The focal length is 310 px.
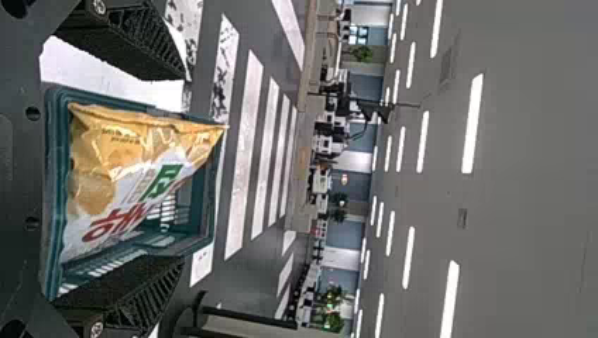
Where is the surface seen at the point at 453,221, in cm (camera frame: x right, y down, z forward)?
(212.6, 75.0, 419.6)

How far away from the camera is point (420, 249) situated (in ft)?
18.208

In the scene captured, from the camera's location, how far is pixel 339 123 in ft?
32.911

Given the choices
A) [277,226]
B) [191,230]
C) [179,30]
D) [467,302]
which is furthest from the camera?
[277,226]

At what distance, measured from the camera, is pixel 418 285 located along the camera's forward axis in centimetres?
539.5

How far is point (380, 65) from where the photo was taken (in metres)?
13.494

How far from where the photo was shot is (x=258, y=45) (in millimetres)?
3470

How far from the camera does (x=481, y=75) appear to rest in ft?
12.621

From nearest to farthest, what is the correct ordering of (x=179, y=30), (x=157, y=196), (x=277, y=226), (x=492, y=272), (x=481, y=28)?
(x=157, y=196) → (x=179, y=30) → (x=492, y=272) → (x=481, y=28) → (x=277, y=226)

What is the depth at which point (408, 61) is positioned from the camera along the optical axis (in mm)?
8723

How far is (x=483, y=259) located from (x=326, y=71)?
673.1 cm

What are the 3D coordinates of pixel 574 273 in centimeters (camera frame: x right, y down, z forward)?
(183.6, 71.1, 202.2)

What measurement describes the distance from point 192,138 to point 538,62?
3444 mm

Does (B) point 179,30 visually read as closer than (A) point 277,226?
Yes

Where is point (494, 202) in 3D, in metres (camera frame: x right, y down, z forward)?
(2.035, 0.361, 3.166)

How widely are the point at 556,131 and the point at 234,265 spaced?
3368 millimetres

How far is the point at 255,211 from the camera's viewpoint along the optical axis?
4.212 m

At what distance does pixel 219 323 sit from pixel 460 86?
14.887 ft

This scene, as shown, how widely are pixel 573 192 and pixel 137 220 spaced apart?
2755 mm

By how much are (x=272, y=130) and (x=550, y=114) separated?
3247 millimetres

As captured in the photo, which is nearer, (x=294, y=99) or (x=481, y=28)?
(x=481, y=28)

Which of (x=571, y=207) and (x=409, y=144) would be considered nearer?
(x=571, y=207)

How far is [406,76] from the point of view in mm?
8734
